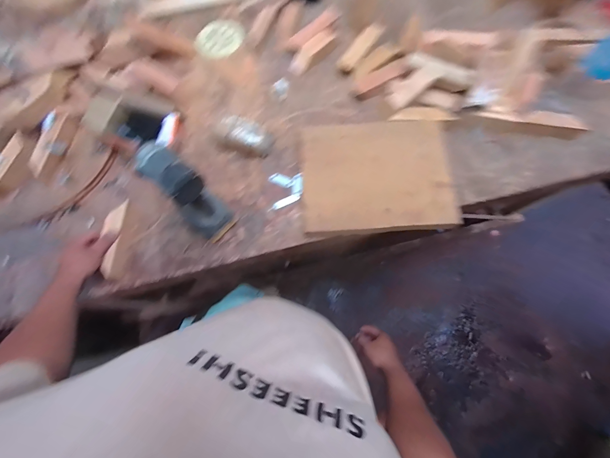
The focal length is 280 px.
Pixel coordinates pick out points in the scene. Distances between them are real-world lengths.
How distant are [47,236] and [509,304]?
177.8 centimetres

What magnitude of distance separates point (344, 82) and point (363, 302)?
1003mm

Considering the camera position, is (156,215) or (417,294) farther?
(417,294)

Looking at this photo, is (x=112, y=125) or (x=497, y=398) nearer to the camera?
(x=112, y=125)

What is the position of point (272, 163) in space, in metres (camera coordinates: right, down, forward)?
(-0.078, -0.158, 0.681)

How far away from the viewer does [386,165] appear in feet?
2.022

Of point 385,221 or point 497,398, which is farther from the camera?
point 497,398

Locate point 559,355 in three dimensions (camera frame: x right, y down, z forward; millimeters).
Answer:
(1187, 590, 1318)

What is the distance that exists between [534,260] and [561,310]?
0.978 feet

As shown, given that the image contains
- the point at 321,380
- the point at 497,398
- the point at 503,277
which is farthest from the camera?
the point at 503,277

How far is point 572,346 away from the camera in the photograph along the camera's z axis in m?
1.333

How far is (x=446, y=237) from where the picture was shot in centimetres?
134.5

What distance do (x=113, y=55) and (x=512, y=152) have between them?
1000 mm

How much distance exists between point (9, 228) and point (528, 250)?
2203 mm

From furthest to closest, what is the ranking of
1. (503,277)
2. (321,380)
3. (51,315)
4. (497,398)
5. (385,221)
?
(503,277)
(497,398)
(385,221)
(51,315)
(321,380)

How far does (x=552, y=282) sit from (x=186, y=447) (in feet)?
6.429

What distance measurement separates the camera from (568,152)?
0.671 meters

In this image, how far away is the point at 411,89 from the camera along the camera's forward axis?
0.651 m

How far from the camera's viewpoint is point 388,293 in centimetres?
138.5

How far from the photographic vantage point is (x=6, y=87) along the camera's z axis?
70.4 centimetres

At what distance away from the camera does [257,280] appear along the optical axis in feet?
4.510

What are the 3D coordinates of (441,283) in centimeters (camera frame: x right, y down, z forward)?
(67.1, 26.7, 138.9)

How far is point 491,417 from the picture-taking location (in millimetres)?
1241
